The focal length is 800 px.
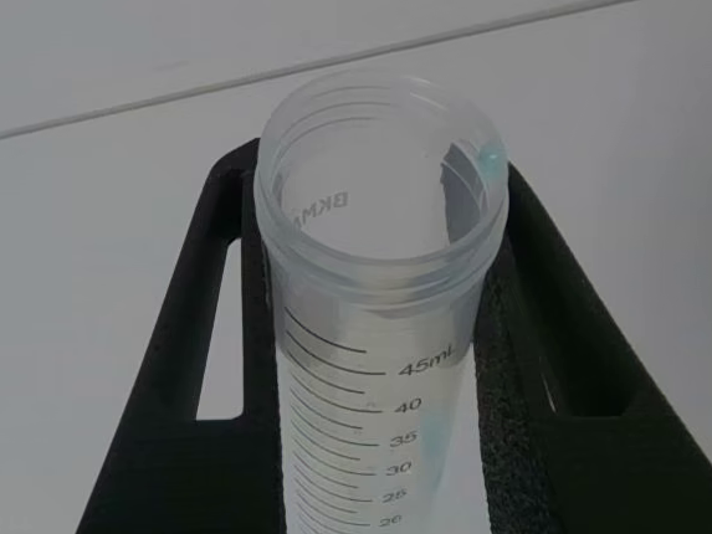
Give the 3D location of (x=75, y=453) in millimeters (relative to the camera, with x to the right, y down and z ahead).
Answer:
(-122, 81, 347)

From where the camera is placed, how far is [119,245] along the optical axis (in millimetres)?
371

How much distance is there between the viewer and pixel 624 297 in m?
0.318

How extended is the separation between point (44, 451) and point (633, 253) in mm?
262

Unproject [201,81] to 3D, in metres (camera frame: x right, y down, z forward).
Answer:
(-0.076, -0.092, 0.387)

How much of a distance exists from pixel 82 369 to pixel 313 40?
189 millimetres

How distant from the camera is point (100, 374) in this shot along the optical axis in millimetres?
355

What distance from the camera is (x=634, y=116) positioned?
34.1cm

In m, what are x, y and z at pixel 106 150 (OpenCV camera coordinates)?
(-0.124, -0.058, 0.387)

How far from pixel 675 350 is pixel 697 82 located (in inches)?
4.57

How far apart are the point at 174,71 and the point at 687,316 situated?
257 millimetres

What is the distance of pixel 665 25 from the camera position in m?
0.352

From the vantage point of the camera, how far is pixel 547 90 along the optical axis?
352mm

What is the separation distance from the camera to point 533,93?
1.156ft

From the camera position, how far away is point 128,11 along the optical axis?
40.7 cm

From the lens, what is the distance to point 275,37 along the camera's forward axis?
0.387 metres
